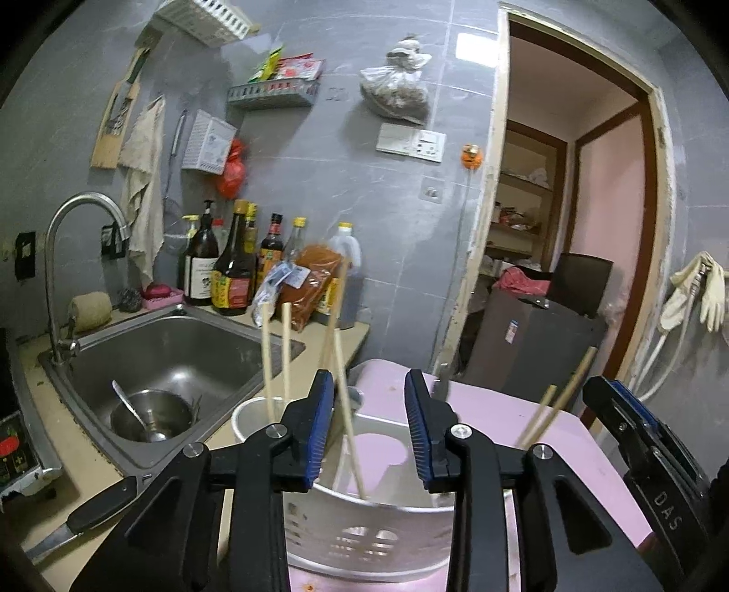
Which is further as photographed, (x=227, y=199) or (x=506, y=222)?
(x=506, y=222)

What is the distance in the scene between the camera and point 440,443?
0.251 ft

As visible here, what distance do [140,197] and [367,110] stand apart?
1.997ft

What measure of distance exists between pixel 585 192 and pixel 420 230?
1528mm

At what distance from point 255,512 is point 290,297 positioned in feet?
1.97

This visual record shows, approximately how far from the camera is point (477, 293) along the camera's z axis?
1911 millimetres

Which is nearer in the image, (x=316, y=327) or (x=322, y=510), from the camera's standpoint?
(x=322, y=510)

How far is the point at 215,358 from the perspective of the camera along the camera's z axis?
547 millimetres

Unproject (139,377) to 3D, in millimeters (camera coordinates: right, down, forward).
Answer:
(-467, 145, 423)

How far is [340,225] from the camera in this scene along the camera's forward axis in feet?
2.16

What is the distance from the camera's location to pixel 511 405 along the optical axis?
45.2 centimetres

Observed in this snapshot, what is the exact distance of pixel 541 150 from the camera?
1586mm

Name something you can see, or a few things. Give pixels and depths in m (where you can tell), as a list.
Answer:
- white slotted utensil holder (378, 524): 0.116 m
- black-handled knife (86, 510)
- spoon (129, 405)
- tap (50, 258)
- steel sink (182, 346): 0.539 m
- metal bowl (151, 416): 0.389 m

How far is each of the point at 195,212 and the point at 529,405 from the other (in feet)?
3.09

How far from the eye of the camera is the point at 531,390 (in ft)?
3.52

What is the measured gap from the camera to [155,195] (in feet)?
1.46

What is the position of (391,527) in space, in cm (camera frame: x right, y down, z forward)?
(1.4, 12.0, 11.7)

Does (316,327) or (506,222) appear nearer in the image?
(316,327)
